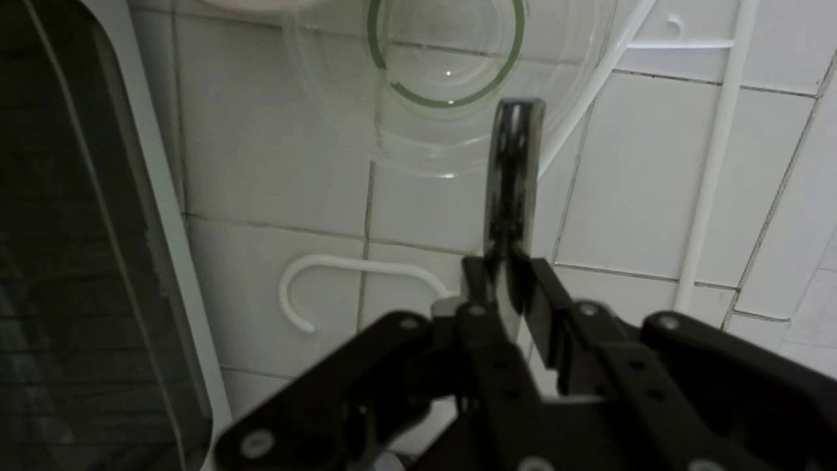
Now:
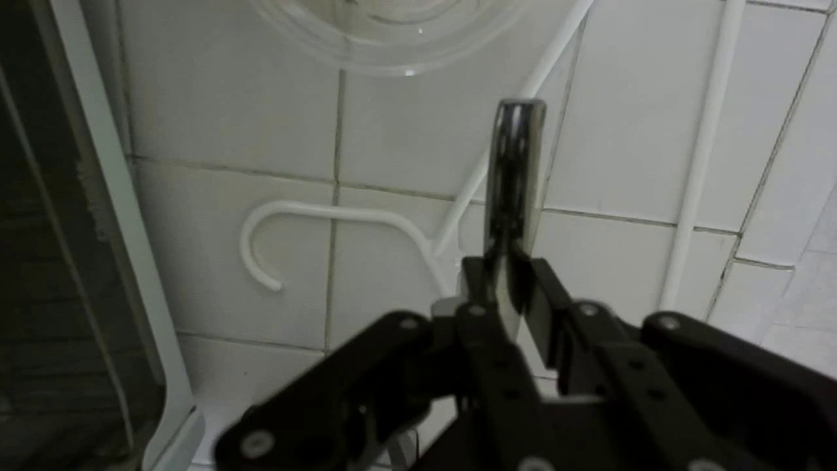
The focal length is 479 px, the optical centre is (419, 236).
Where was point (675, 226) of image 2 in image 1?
[677, 281]
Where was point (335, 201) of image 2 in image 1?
[365, 256]
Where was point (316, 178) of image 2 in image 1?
[349, 235]
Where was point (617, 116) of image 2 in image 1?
[623, 185]
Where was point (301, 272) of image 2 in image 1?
[333, 316]
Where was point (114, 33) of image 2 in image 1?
[174, 111]
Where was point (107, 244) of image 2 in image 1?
[169, 301]
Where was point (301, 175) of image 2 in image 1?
[335, 232]
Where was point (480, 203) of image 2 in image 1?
hidden
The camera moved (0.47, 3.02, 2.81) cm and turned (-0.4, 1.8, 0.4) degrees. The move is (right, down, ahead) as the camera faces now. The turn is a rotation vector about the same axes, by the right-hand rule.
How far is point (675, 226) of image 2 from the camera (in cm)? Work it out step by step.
In image 1: (677, 281)
Lens distortion: small
Corrected for the turn = (677, 281) rotated by (0.4, -1.8, -0.4) degrees = (658, 275)
Disparity in y = 275 - 226 = 49 px
Pixels from centre = 275 - 236 = 39 px
Depth = (focal length * move down - pixels from centre * move ahead) / disparity = (479 * 3.02 - 39 * 2.81) / 49 = (1446.58 - 109.59) / 49 = 1336.99 / 49 = 27.3 cm
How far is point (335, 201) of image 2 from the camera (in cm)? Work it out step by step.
In image 1: (365, 256)
Lens distortion: small
Corrected for the turn = (365, 256) rotated by (0.4, -1.8, -0.4) degrees = (350, 253)
Disparity in y = 253 - 201 = 52 px
Pixels from centre = 253 - 236 = 17 px
Depth = (focal length * move down - pixels from centre * move ahead) / disparity = (479 * 3.02 - 17 * 2.81) / 52 = (1446.58 - 47.77) / 52 = 1398.81 / 52 = 26.9 cm
